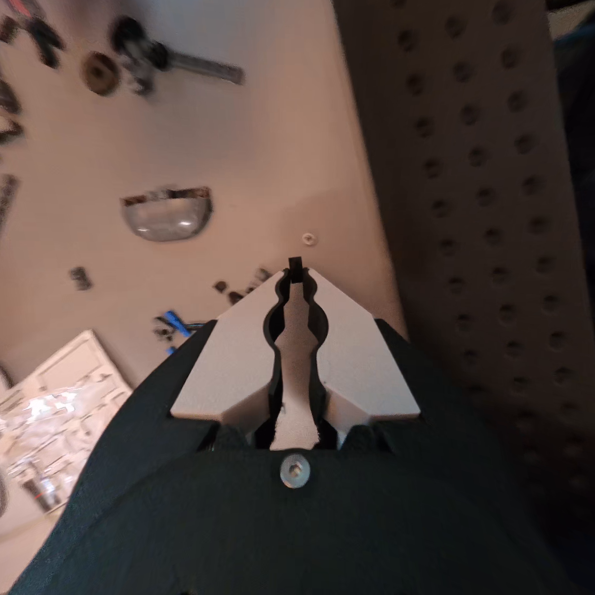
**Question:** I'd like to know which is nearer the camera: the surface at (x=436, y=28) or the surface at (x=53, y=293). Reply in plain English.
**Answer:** the surface at (x=436, y=28)

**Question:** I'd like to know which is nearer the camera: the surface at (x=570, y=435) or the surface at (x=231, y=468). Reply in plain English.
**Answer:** the surface at (x=231, y=468)

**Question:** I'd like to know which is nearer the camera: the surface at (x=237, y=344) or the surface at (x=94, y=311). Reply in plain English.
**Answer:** the surface at (x=237, y=344)

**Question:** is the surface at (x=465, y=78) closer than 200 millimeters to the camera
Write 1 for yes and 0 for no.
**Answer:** 1

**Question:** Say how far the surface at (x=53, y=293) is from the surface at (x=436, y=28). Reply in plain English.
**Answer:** approx 304 millimeters

